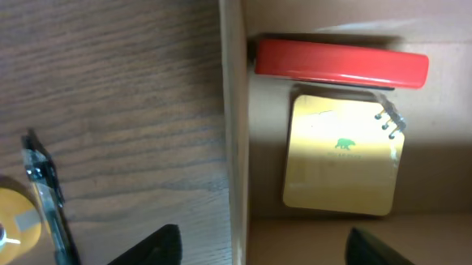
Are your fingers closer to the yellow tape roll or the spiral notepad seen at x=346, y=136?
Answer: spiral notepad
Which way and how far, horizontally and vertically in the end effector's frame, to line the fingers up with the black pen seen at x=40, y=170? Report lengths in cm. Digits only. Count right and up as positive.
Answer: -16.1, -2.8
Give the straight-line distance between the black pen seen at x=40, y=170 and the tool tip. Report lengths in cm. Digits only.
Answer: 18.8
